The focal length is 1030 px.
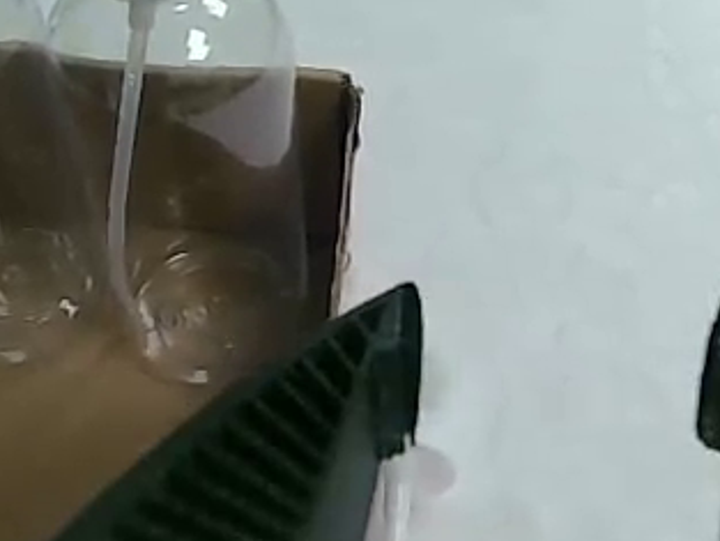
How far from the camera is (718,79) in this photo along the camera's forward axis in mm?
316

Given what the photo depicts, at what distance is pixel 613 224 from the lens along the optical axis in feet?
0.899

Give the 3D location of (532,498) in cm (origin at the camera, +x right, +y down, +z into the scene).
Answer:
(3.7, 4.9, 22.2)

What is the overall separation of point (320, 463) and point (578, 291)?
162mm

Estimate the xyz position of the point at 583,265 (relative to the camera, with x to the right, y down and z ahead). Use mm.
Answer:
(57, -1, 264)

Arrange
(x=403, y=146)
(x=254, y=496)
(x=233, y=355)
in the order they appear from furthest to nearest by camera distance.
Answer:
(x=403, y=146) → (x=233, y=355) → (x=254, y=496)

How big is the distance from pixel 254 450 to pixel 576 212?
185 millimetres

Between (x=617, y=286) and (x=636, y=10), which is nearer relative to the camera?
(x=617, y=286)

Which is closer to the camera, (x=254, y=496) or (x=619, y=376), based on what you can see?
(x=254, y=496)

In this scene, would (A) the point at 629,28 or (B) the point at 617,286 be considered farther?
(A) the point at 629,28

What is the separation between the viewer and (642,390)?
23.9cm

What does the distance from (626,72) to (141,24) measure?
0.204 meters

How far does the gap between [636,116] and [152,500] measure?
23.9 cm

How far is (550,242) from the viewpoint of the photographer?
26.9 cm

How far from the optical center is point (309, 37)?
32.2 centimetres

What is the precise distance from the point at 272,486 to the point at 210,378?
0.430 feet

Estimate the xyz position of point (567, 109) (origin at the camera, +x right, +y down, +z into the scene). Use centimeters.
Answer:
(6.2, -4.8, 30.4)

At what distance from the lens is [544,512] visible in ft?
0.721

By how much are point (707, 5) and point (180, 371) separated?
22.3 cm

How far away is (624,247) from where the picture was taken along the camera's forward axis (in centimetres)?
26.8

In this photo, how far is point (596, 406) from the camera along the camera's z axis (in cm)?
23.7

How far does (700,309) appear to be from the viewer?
0.255 m

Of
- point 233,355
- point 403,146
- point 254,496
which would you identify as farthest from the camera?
point 403,146
